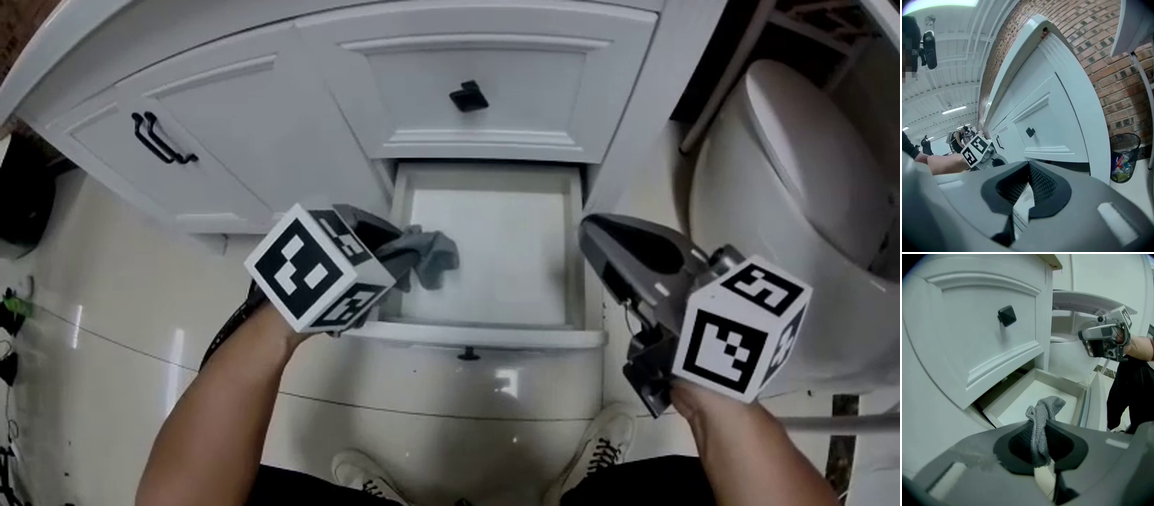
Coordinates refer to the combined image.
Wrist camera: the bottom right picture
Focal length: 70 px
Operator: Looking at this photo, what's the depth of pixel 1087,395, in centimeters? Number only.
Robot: 17.5
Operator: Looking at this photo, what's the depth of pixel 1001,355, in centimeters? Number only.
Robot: 14.6
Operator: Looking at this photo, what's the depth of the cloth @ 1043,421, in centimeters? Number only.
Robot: 9.2
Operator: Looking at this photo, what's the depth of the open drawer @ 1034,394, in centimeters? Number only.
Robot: 29.4
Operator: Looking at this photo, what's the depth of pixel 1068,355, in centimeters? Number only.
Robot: 50.4
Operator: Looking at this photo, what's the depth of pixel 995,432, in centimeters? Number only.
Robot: 6.5
